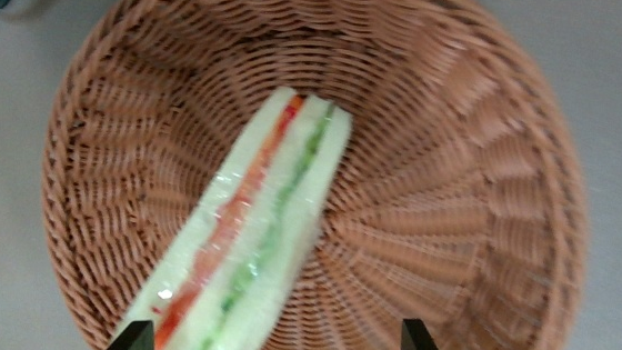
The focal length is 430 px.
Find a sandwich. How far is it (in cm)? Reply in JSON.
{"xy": [254, 237], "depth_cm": 19.5}
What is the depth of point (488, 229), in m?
0.239
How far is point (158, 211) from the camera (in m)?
0.280
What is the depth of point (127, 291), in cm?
26.8
